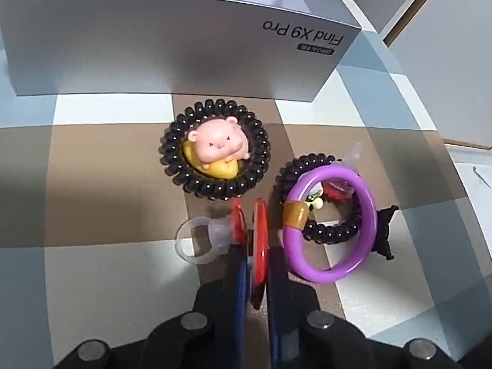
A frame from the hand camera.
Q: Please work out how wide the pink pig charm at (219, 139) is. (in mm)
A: About 24 mm across.
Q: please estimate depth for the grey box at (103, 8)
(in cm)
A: Roughly 11.5 cm.
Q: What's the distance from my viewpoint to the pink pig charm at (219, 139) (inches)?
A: That's 5.6 in.
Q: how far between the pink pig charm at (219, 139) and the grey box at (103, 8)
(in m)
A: Straight line: 0.077 m.
